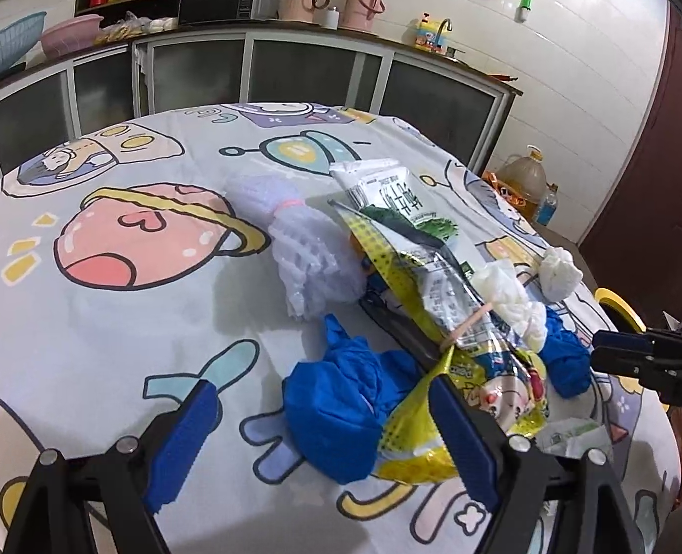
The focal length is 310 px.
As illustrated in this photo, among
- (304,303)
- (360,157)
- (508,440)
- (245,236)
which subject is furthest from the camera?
(360,157)

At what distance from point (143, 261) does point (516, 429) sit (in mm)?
251

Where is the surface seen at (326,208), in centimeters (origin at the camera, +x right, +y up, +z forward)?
(-1.2, 6.2, 26.9)

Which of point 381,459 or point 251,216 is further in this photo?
point 251,216

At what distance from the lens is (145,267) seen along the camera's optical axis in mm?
177

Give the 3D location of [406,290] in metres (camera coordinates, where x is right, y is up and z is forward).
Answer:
(0.033, -0.006, 0.149)

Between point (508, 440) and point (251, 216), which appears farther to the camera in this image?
point (251, 216)

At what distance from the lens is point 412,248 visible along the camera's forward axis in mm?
144

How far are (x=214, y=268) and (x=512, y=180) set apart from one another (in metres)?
1.82

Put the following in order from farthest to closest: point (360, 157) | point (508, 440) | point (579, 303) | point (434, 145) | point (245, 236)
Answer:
point (434, 145)
point (360, 157)
point (579, 303)
point (245, 236)
point (508, 440)

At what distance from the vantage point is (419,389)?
0.454 ft

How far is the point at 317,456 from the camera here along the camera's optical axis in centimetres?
11.5

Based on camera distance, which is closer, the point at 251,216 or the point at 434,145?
the point at 251,216

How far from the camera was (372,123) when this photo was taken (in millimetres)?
502

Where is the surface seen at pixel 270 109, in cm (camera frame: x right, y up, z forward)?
(-11.5, 29.0, 46.1)

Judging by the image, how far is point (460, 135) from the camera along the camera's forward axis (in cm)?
111.3

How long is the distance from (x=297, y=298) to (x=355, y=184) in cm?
11.7

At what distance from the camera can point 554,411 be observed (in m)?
0.17

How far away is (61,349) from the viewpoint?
0.12 m

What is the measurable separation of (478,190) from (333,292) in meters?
0.34

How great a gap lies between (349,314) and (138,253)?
155 mm

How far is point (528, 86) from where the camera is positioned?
4.118ft

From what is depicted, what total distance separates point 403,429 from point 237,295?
0.12 metres
